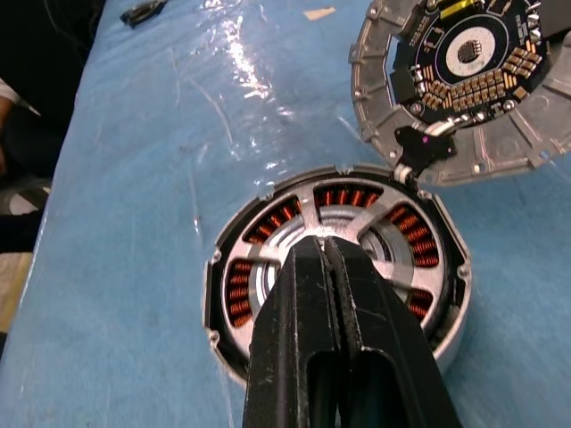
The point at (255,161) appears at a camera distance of 22.3 cm.
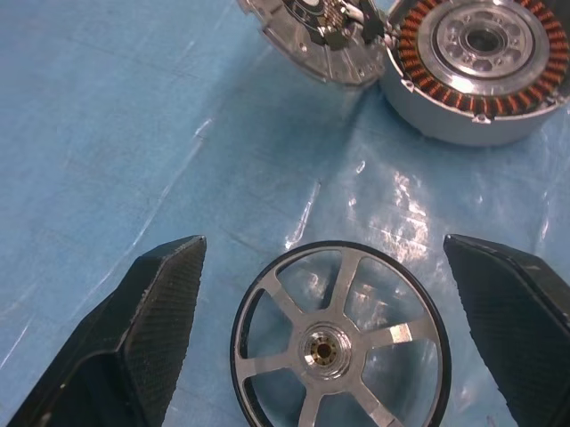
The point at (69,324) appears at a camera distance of 16.9 cm.
